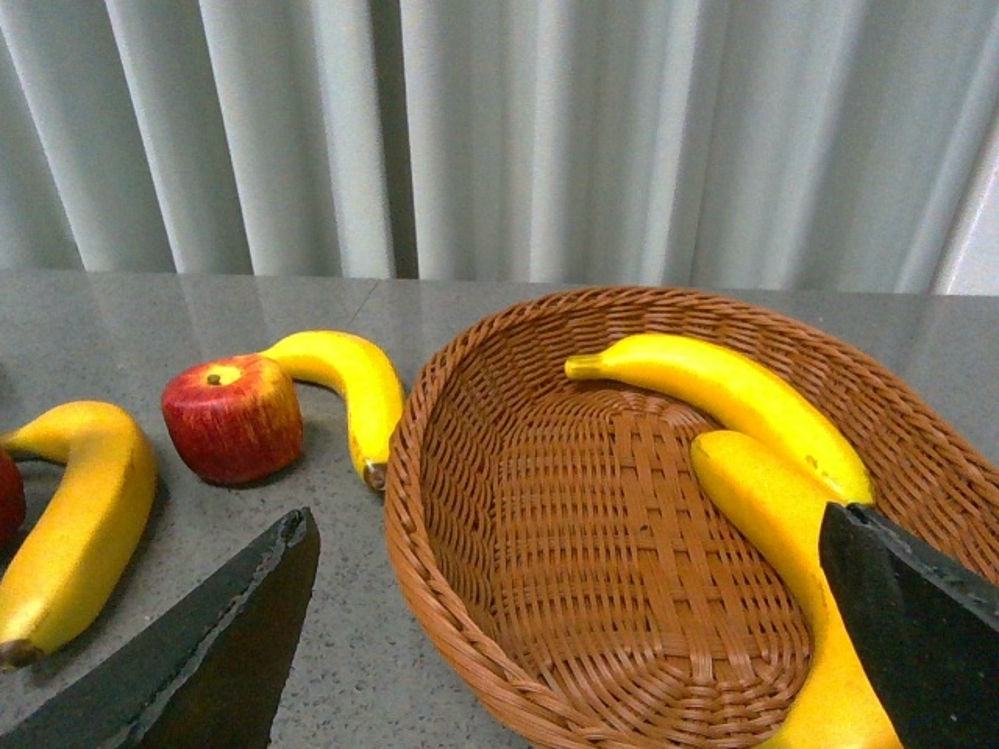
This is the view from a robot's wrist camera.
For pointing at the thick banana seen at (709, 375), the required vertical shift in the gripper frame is down.
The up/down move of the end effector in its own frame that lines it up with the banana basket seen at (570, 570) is 0.148 m down.
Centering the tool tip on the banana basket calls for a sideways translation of 0.023 m right.
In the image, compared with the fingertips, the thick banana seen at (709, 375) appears higher.
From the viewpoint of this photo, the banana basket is 0.286 m away.
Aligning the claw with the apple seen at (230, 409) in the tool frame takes 0.152 m left and 0.107 m down.
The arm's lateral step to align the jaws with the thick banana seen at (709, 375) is 0.117 m right.
